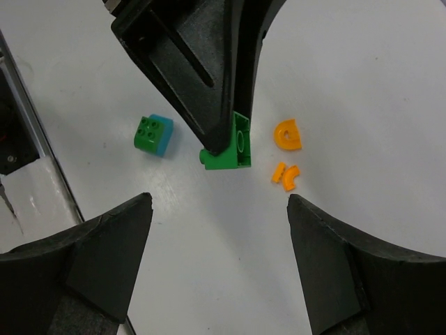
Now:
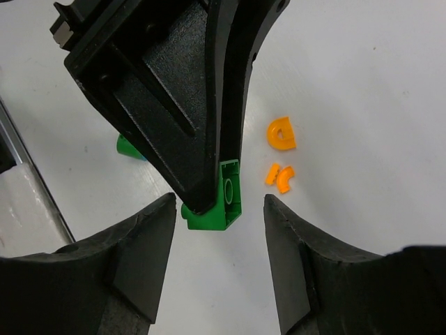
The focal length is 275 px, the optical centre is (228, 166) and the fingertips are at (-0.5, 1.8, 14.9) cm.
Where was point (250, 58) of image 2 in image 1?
[260, 34]
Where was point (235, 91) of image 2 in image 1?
[248, 60]
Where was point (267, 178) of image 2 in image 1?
[273, 176]
